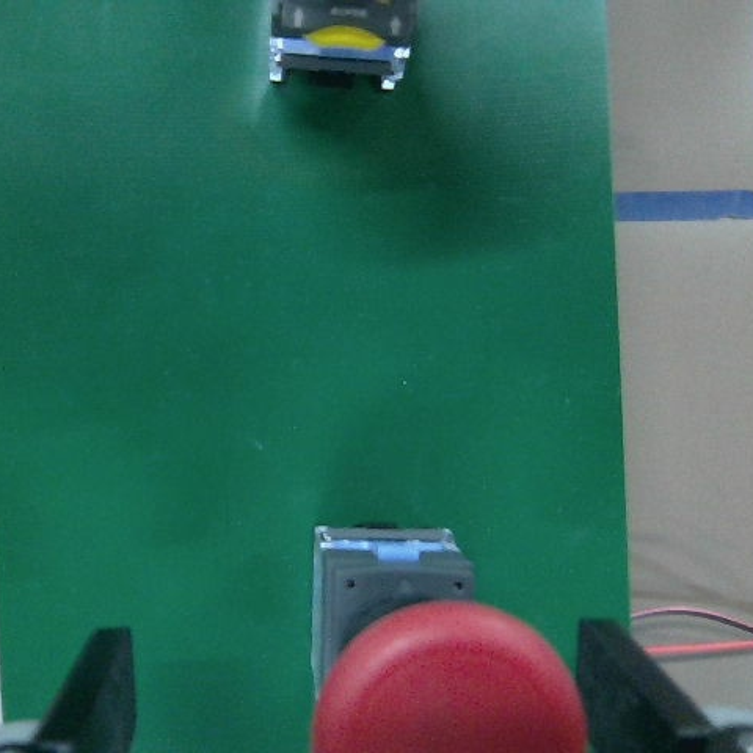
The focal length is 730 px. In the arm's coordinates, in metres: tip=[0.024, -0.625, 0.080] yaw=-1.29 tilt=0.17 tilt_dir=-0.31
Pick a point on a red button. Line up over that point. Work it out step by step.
Red button: at (444, 675)
Going straight down, the gripper lands at: (351, 640)
Offset right in the picture ≈ 0.009 m
Offset up in the picture ≈ 0.008 m, ignoring height (the point only appears below the landing spot because of the viewpoint)
Picture right, in the arm's axes = (cos(yaw), sin(yaw)) = (cos(-1.29), sin(-1.29)) = (0.277, -0.961)
Picture up, in the arm's axes = (-sin(yaw), cos(yaw)) = (0.961, 0.277)
Move = offset right × picture right + offset up × picture up = 0.009 × (0.277, -0.961) + 0.008 × (0.961, 0.277) = (0.010, -0.006) m
Goal = tip + move = (0.024, -0.625) + (0.010, -0.006) = (0.034, -0.631) m
Distance to move = √(0.010² + (-0.006)²) = 0.012 m
Lined up to begin with (within 0.02 m)? 0.012 < 0.02, so yes
